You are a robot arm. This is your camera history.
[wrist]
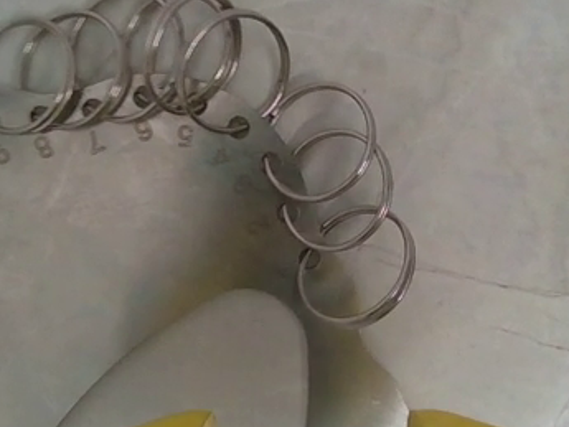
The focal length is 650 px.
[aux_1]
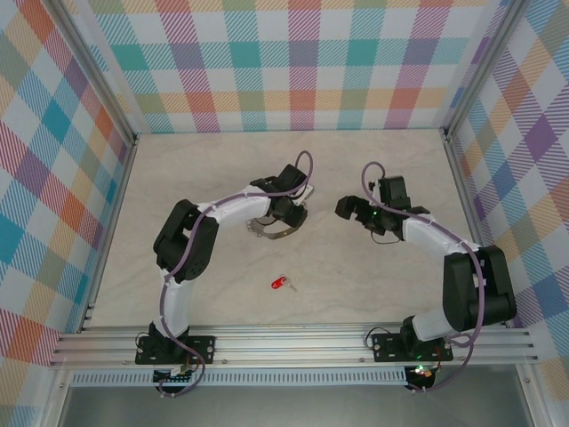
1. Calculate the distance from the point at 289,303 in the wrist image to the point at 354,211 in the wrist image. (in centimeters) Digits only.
2.2
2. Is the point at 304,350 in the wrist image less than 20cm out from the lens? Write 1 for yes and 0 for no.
1
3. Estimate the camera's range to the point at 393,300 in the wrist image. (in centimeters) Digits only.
12.6
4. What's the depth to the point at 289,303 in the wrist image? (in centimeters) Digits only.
12.6
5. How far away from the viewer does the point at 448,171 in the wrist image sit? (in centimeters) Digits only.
12.6
